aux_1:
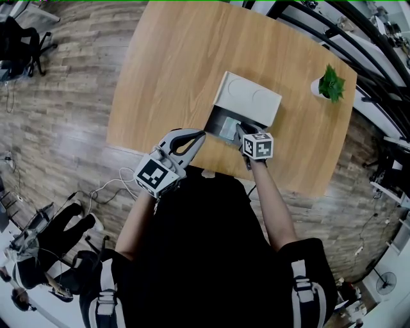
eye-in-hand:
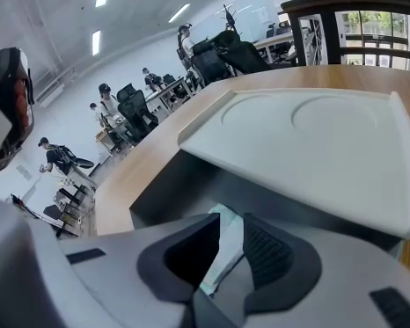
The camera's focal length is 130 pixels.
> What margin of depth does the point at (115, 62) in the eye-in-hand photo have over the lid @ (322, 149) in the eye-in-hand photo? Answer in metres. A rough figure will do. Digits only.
3.3
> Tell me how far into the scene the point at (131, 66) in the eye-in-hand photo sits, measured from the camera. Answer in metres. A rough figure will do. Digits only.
3.7
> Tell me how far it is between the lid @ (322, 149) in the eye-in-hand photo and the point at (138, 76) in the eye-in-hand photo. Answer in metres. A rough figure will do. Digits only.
5.6
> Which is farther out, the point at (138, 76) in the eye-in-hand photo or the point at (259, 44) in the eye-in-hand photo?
point at (138, 76) in the eye-in-hand photo
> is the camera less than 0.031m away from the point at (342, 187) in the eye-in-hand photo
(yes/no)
no
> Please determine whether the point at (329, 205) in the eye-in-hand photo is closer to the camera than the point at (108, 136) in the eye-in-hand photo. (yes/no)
yes
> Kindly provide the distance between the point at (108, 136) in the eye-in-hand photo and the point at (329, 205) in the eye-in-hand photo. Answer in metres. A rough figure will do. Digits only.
5.4
